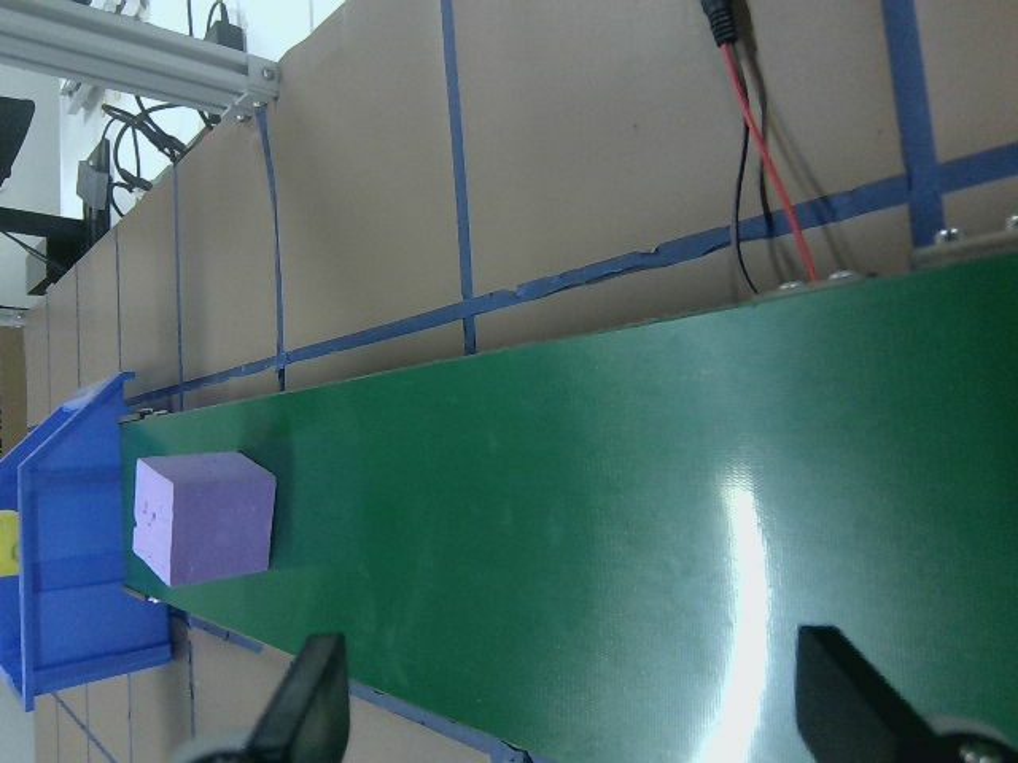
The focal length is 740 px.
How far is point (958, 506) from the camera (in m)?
0.17
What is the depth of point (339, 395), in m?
0.38
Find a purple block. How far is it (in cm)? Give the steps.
Pixel: (202, 507)
Edges: (203, 453), (203, 580)
Size in pixels = 580 - 453 = 127 px
Real size ≈ 7.9 cm
Depth = focal length * real size / size in pixels = 740 * 7.9 / 127 = 46.0 cm
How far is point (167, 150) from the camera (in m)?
0.91
